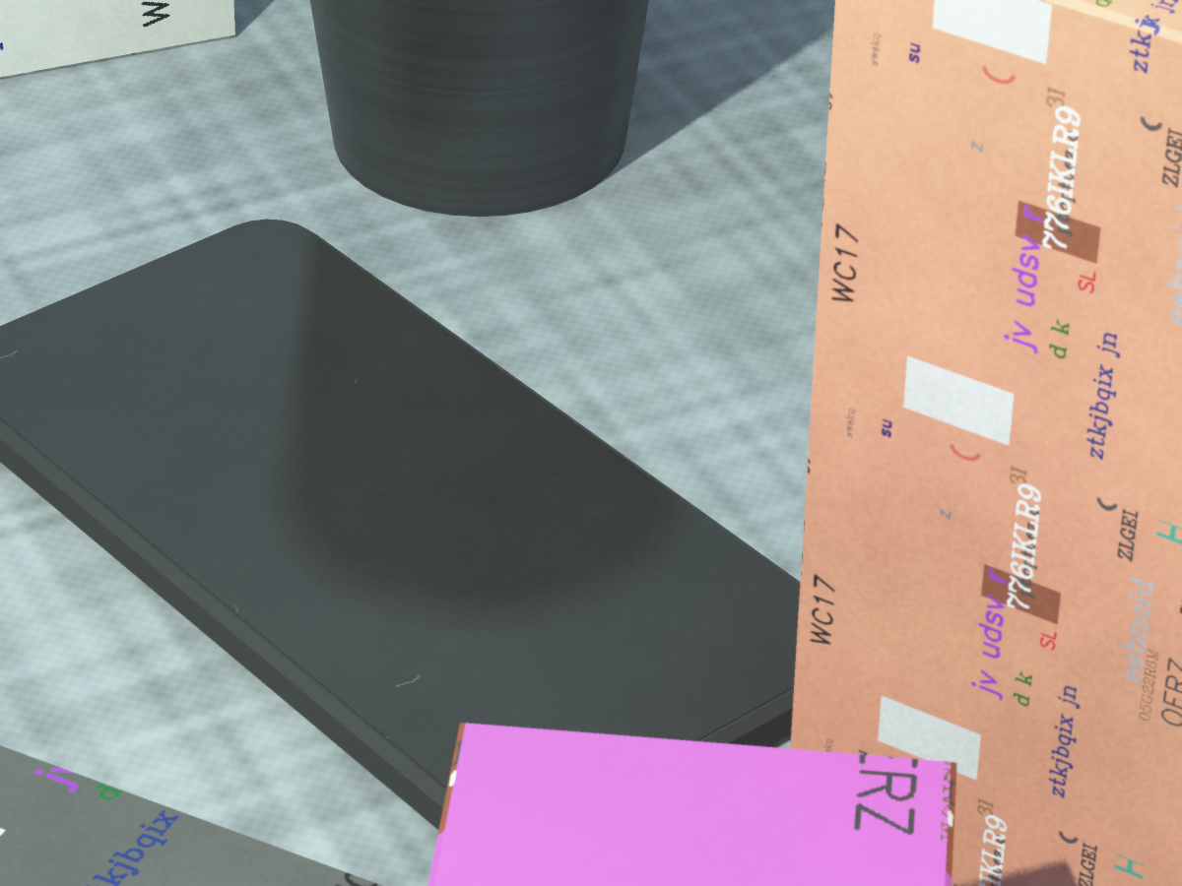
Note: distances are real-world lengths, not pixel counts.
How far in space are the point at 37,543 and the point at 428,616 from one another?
6.9 cm

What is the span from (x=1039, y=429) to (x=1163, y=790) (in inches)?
2.00

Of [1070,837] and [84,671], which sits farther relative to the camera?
[84,671]

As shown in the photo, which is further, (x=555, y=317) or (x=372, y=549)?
(x=555, y=317)

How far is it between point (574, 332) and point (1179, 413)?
0.786ft

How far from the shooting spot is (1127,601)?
1.584 ft

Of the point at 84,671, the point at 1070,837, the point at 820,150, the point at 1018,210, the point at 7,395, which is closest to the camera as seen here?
the point at 1018,210

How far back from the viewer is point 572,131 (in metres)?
0.715

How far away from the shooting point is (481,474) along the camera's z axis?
0.646 metres

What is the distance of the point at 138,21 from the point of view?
75.8 cm

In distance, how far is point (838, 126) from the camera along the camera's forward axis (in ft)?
1.540

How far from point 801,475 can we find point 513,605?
0.213 feet

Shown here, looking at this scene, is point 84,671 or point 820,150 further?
point 820,150

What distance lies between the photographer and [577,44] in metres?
0.701

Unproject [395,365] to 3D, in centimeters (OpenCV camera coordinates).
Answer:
(-3.2, -1.3, 67.0)

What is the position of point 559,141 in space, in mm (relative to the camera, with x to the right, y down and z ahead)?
(-5, -53, 714)

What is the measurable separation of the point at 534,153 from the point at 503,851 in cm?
26.3

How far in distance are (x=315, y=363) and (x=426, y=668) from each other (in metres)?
0.081

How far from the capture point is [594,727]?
23.52 inches

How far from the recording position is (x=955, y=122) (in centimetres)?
46.0

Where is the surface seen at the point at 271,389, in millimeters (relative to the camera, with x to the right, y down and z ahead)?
(-52, -9, 664)

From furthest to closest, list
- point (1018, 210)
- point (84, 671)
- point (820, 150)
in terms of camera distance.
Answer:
1. point (820, 150)
2. point (84, 671)
3. point (1018, 210)

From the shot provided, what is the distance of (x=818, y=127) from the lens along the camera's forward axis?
74.6 cm
